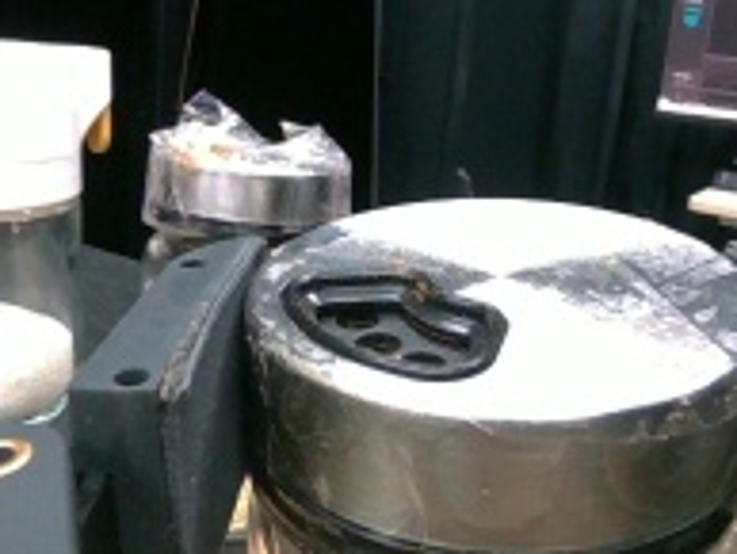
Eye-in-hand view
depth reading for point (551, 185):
2.2 m
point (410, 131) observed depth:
1.6 m
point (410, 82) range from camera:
1.6 m
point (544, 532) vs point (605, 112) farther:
point (605, 112)
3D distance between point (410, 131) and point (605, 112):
0.7 m
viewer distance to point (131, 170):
1.6 m
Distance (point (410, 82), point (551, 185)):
0.7 m
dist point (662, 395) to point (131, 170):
1.6 m
